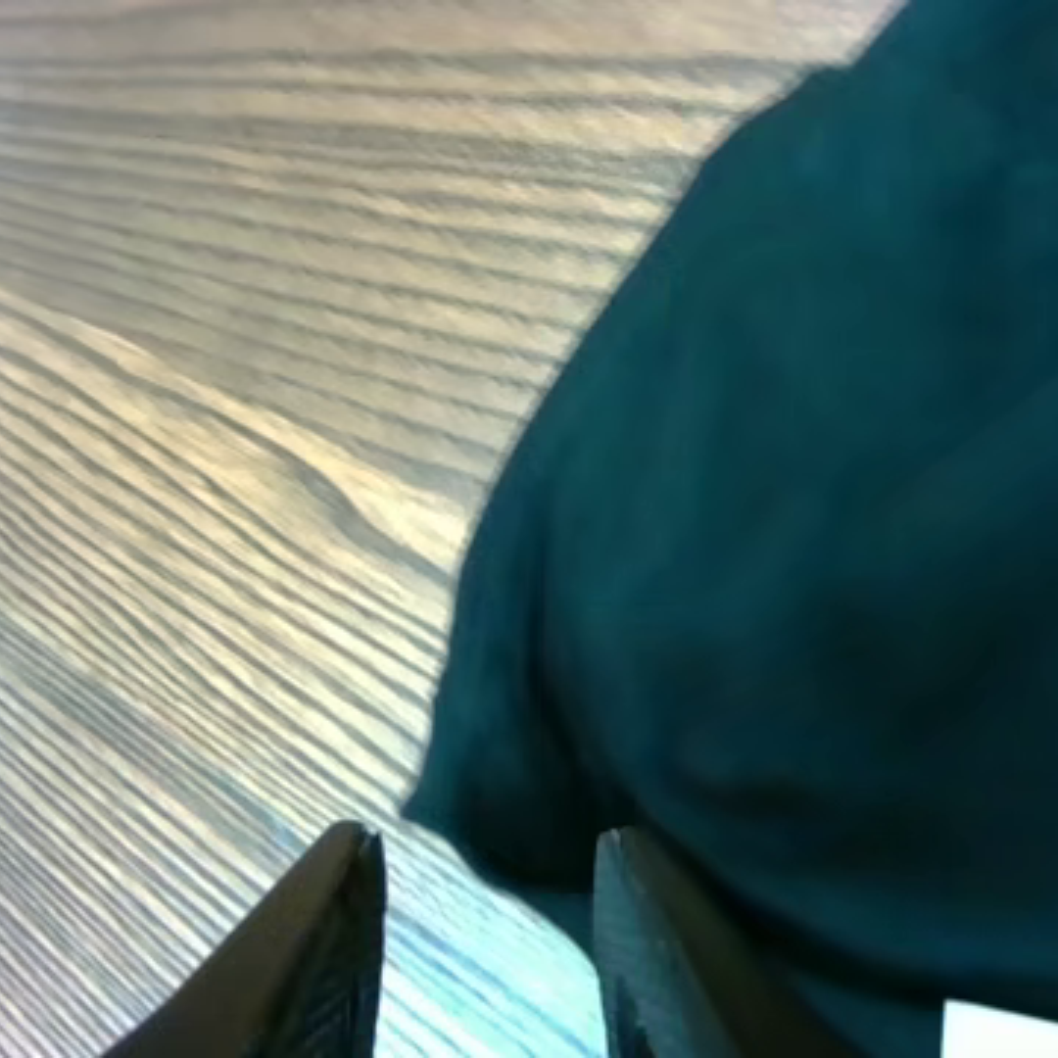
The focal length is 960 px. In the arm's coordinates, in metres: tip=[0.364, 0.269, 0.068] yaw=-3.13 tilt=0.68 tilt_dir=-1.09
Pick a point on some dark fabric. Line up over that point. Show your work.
Dark fabric: at (947, 603)
Spot straight below the gripper: (632, 799)
Gap right in the picture ~ 0.050 m
Gap up in the picture ~ 0.032 m
Picture right, in the arm's axes = (cos(yaw), sin(yaw)) = (cos(-3.13), sin(-3.13)) = (-1.000, -0.012)
Picture up, in the arm's axes = (-sin(yaw), cos(yaw)) = (0.012, -1.000)
Move = gap right * picture right + gap up * picture up = 0.050 * (-1.000, -0.012) + 0.032 * (0.012, -1.000) = (-0.050, -0.033) m
Goal = tip + move = (0.364, 0.269) + (-0.050, -0.033) = (0.314, 0.236) m
Length of the move = sqrt((-0.050)**2 + (-0.033)**2) = 0.060 m
Already lined up (within 0.02 m)? 0.060 >= 0.02, so no
